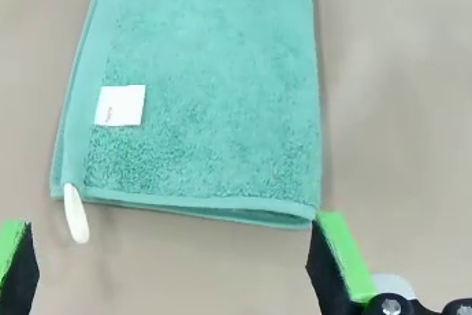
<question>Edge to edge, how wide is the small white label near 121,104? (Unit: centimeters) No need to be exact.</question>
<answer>3 centimeters</answer>
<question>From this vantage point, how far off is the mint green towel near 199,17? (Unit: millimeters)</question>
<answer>381 millimeters</answer>
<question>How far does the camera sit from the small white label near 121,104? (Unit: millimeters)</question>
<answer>330 millimeters</answer>
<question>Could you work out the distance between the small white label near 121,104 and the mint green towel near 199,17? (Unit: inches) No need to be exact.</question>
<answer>4 inches</answer>
